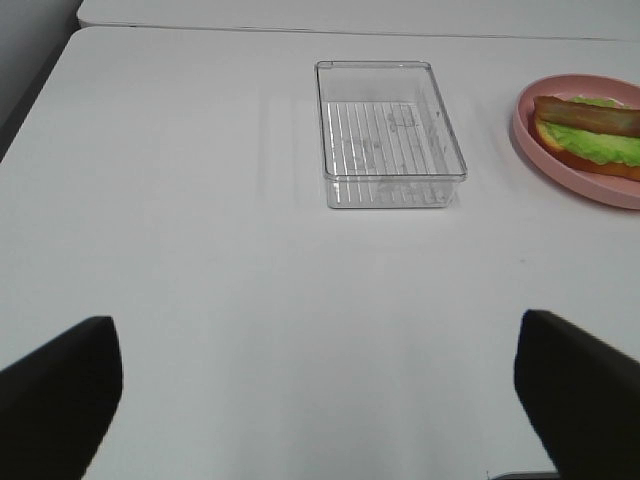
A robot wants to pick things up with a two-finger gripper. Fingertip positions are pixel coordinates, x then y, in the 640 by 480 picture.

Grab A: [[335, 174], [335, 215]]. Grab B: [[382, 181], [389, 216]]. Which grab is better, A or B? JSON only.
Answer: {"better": "B", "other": "off_balance"}

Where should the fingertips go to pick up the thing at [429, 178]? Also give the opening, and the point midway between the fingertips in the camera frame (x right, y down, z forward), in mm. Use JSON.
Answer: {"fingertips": [[416, 131], [456, 130]], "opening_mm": 43, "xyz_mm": [127, -93, 528]}

